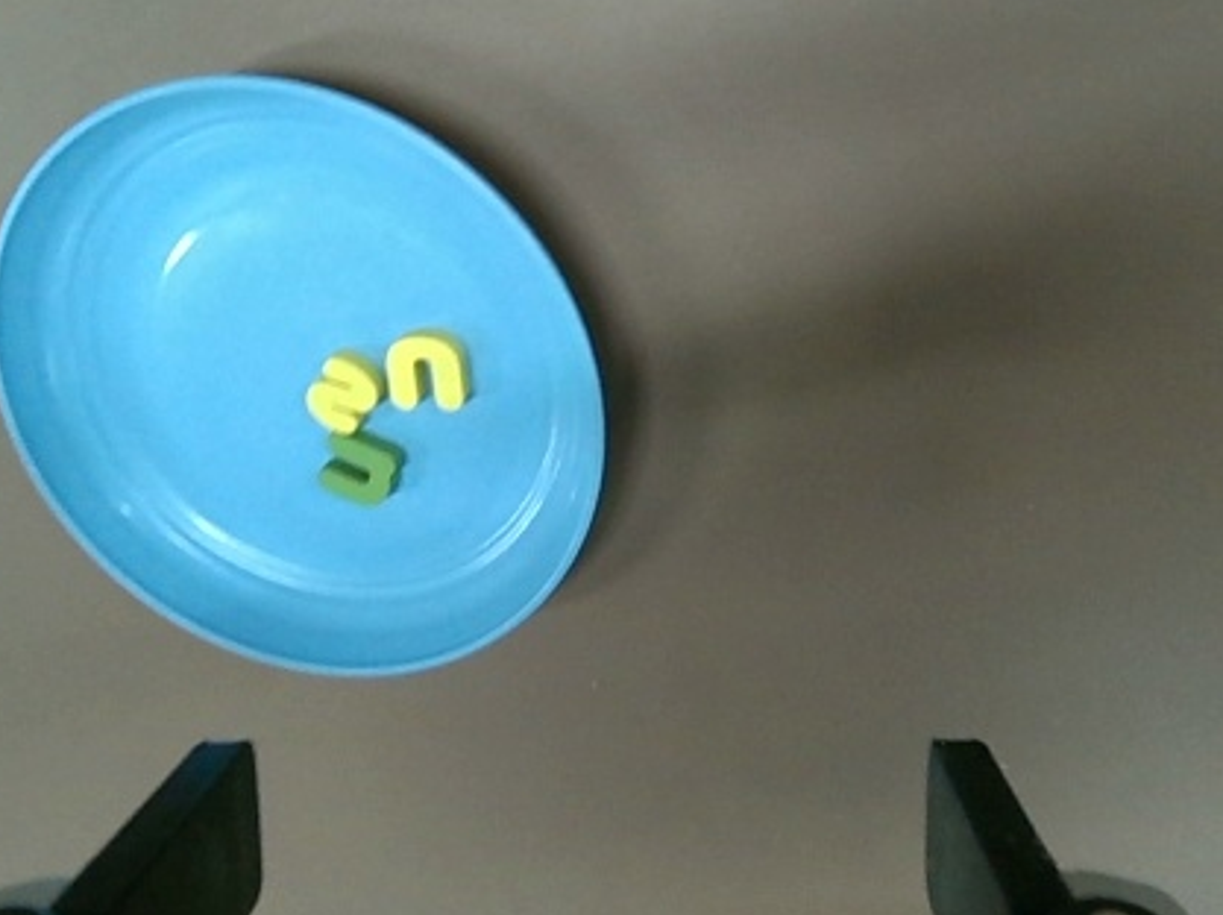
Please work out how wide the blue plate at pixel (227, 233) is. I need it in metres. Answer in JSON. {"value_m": 0.196}
